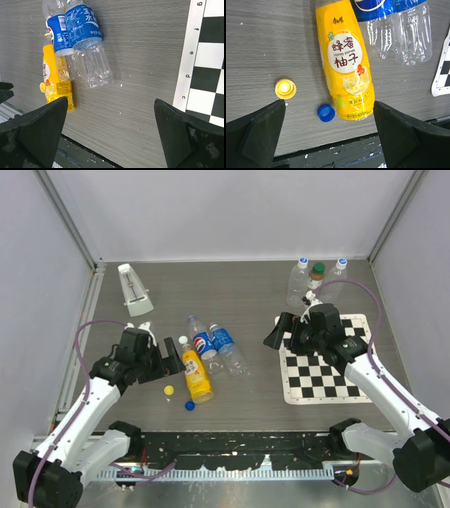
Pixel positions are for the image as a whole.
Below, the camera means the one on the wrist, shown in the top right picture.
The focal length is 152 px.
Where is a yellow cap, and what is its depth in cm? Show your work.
Location: (285, 88)
Endpoints: (274, 89), (296, 89)
Size in the image = 296 − 274 = 22 px
True size ≈ 3.1 cm
Depth = focal length × true size ÷ size in the image = 152 × 3.1 ÷ 22 = 21.4 cm
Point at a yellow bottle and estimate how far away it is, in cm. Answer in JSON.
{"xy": [345, 59], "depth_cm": 20.3}
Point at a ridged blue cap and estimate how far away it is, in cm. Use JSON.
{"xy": [326, 112], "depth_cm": 28.0}
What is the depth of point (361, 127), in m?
0.337
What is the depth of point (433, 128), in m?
0.077
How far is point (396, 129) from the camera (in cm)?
9.6
